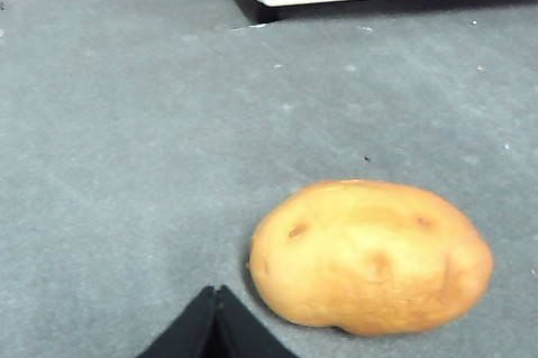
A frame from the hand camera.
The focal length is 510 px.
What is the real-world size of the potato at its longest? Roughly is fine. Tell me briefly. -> Approximately 4 inches.
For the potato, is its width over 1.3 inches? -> yes
